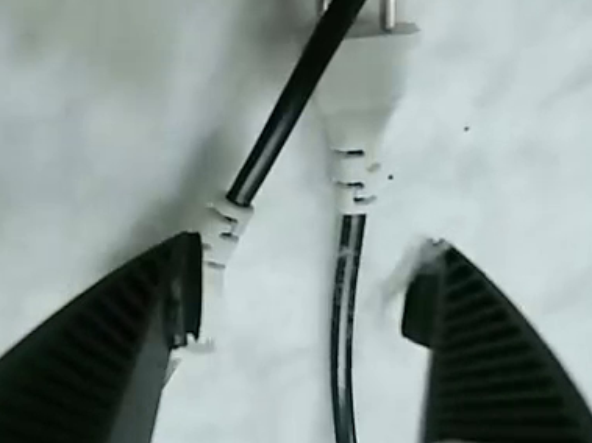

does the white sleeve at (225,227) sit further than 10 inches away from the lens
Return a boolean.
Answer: false
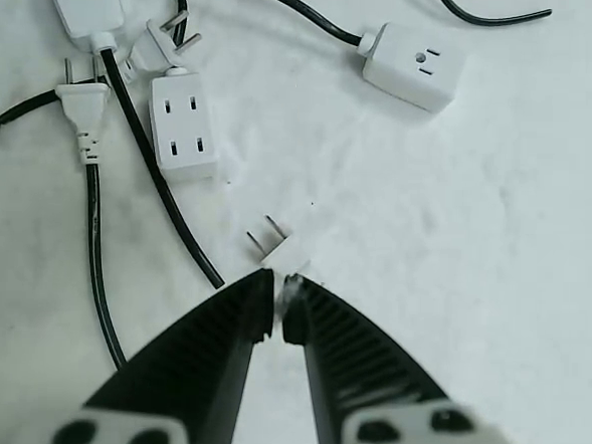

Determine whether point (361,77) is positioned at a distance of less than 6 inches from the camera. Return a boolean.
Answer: false
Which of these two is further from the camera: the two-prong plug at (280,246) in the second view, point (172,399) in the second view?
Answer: The two-prong plug at (280,246) in the second view sits farther back.
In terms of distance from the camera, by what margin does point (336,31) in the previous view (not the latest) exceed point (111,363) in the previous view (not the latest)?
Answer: 1.3 inches behind.
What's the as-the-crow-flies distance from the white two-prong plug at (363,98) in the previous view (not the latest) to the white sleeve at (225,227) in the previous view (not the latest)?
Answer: Straight line: 1.6 inches.
